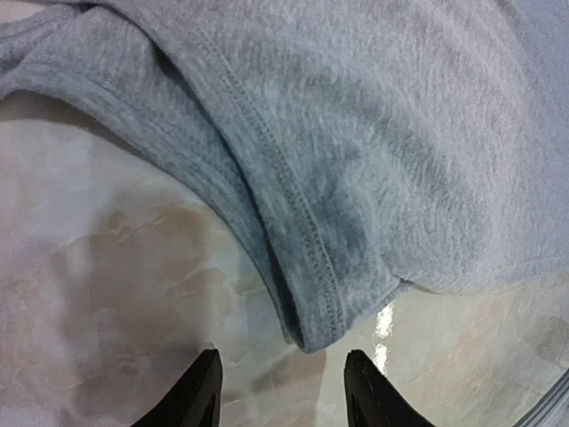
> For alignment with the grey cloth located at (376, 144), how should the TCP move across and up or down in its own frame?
36 millimetres right / 62 millimetres up
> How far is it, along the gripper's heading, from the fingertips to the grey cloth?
51 millimetres
